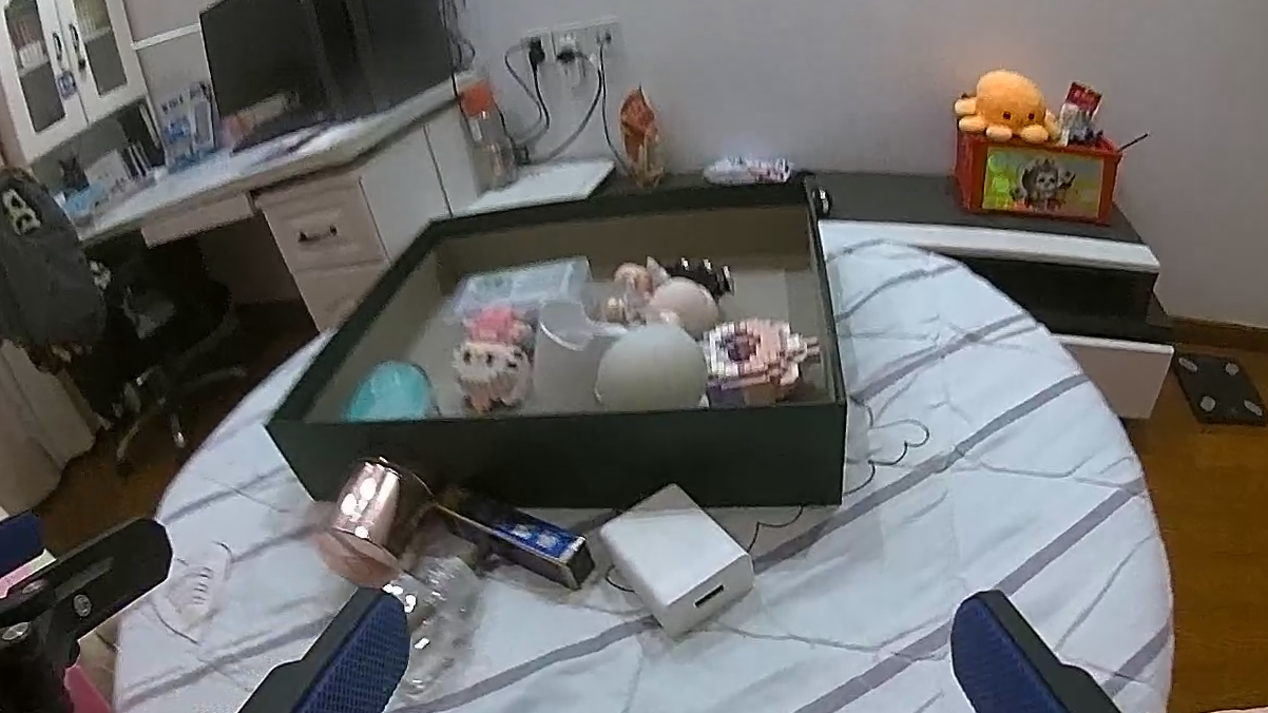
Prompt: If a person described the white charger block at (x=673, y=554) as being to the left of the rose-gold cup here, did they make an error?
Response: Yes

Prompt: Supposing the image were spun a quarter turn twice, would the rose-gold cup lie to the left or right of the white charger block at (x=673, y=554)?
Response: Right

